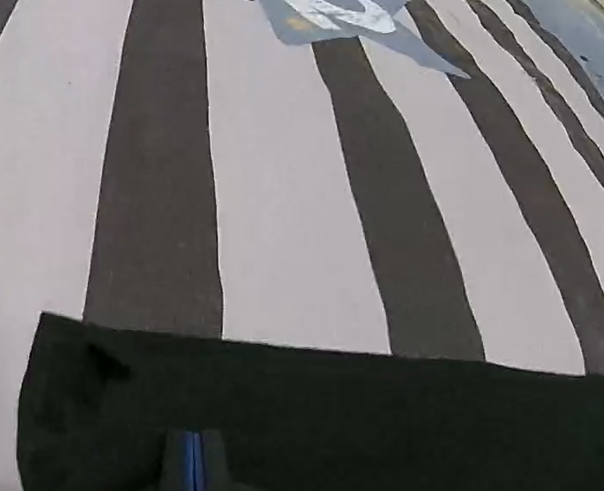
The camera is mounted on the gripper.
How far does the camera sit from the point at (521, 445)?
Roughly 16.8 cm

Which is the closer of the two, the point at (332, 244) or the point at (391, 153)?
The point at (332, 244)

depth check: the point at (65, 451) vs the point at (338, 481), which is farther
The point at (338, 481)

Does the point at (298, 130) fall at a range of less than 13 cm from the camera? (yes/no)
No

